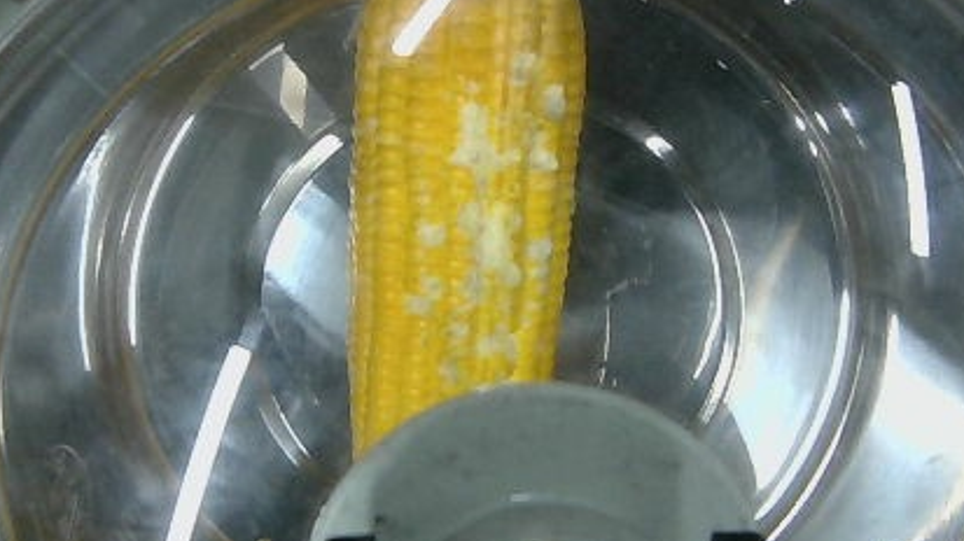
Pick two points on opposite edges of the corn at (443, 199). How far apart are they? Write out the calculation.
Real size ≈ 4.7 cm
Edge pixels: (352, 197), (569, 203)
Apparent size = √((569 - 352)² + (203 - 197)²) = 217 px
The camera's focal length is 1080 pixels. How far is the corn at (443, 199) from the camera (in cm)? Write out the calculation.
Depth = focal length × real size / apparent size = 1080 × 4.7 / 217 = 23.4 cm
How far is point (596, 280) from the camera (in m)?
0.297
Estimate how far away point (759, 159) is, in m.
0.273
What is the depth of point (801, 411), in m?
0.287
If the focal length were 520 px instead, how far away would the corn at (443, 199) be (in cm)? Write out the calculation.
Depth = focal length × real size / apparent size = 520 × 4.7 / 217 = 11.3 cm
